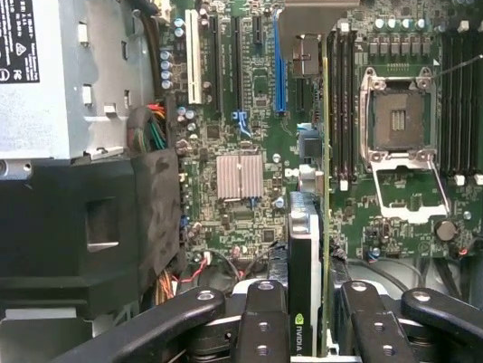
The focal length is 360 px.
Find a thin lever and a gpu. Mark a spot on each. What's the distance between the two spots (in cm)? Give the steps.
Thin lever: at (458, 66), depth ≈ 34.7 cm
Gpu: at (305, 242), depth ≈ 12.5 cm
Difference across the image ≈ 19.7 cm
Depth difference = 34.7 − 12.5 = 22.2 cm
Straight-line distance = √(difference across the image² + depth difference²) = √(19.7² + 22.2²) = 29.7 cm
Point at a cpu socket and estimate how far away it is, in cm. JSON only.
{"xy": [399, 110], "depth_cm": 35.1}
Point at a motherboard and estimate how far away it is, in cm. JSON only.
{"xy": [244, 118], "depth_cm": 34.5}
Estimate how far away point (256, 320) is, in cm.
8.7
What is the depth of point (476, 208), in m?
0.366
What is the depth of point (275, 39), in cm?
34.1
